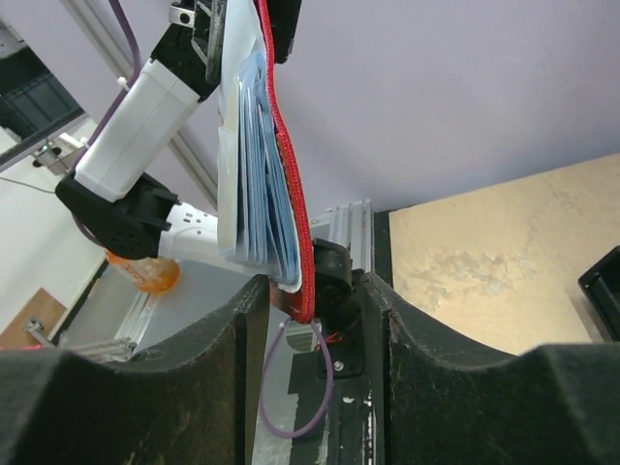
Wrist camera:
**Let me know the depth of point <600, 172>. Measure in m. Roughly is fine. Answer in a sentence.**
Looking through the camera, point <600, 172> is about 0.62 m away.

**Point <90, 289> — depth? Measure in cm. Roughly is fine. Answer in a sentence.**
The range from the camera to point <90, 289> is 283 cm.

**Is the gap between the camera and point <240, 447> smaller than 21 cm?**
yes

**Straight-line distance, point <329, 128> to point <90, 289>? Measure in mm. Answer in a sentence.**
The 3D distance between point <329, 128> and point <90, 289> comes to 2799 mm.

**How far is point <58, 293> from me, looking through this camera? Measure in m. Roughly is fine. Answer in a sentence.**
Point <58, 293> has a depth from the camera of 2.61 m.

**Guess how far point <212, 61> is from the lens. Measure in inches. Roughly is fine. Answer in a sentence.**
From the viewpoint of this photo, point <212, 61> is 7 in away.

